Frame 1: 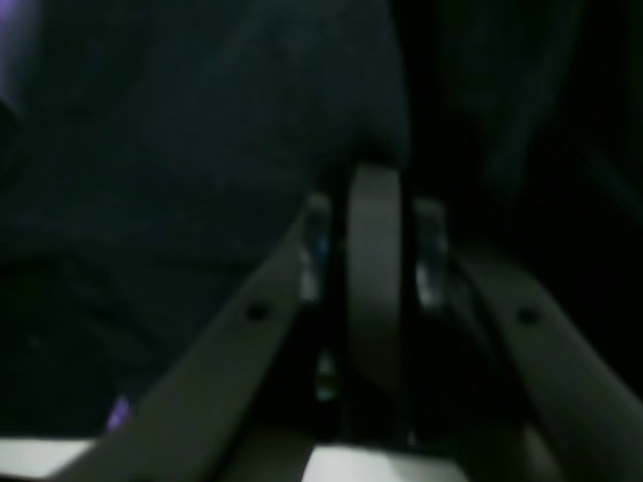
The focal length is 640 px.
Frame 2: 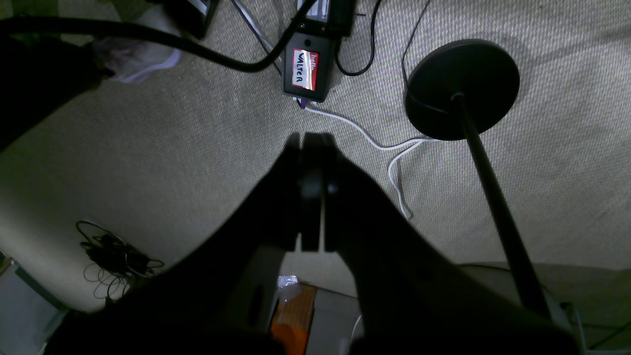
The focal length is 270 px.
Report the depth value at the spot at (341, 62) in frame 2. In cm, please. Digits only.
49.7
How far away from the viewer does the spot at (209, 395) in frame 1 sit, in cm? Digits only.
7.2
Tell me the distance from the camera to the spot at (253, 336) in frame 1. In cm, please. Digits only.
8.2
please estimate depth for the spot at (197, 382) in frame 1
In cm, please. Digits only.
7.4
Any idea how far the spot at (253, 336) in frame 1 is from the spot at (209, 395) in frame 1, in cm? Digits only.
1.2
